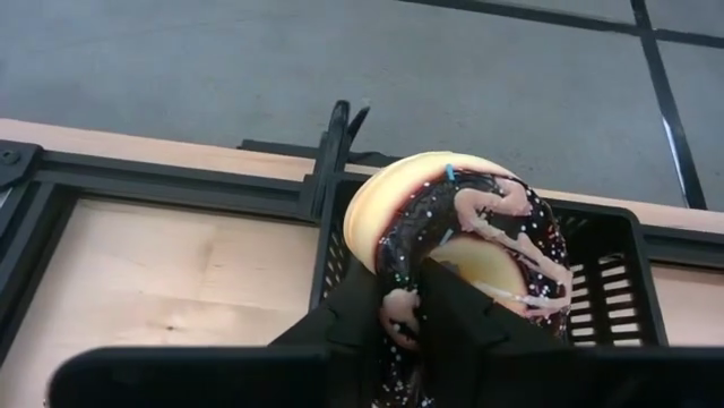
The small black basket near (612, 288) lies at roughly 18.5 cm from the camera.
The chocolate-glazed donut near (463, 231) lies at roughly 10.0 cm from the camera.
The surface at (378, 377) lies at roughly 8.9 cm from the camera.
